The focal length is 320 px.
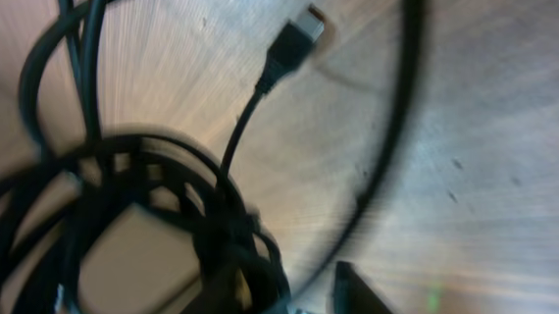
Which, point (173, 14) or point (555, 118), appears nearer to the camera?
point (555, 118)

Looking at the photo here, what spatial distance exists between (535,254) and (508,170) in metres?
0.082

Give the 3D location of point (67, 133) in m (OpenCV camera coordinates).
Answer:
(-0.426, -0.046, 0.647)

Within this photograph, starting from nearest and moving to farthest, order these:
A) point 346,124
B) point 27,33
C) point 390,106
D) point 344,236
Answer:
point 390,106 < point 346,124 < point 344,236 < point 27,33

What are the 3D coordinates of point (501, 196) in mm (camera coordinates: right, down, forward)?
(137, 24, 190)

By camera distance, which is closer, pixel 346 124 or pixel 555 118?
pixel 555 118

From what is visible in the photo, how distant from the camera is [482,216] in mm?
210

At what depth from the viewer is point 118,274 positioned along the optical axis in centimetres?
71.1

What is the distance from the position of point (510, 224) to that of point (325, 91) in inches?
5.87

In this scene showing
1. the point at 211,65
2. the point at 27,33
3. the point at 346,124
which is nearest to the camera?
the point at 346,124

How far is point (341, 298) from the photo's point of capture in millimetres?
83

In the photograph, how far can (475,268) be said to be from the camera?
25.6 centimetres

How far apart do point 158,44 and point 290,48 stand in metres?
0.137

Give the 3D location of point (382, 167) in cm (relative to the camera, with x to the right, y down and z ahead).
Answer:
(7.5, 0.7, 22.8)

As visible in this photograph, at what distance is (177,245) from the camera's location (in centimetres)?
78.4

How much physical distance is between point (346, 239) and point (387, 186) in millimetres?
119

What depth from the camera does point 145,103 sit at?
357mm

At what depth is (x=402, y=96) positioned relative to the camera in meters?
0.177

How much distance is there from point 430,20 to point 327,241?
0.915ft

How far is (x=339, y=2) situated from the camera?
0.158 m

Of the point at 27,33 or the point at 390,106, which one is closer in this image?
the point at 390,106

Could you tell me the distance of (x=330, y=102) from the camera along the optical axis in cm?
21.0

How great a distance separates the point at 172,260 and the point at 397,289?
575 mm
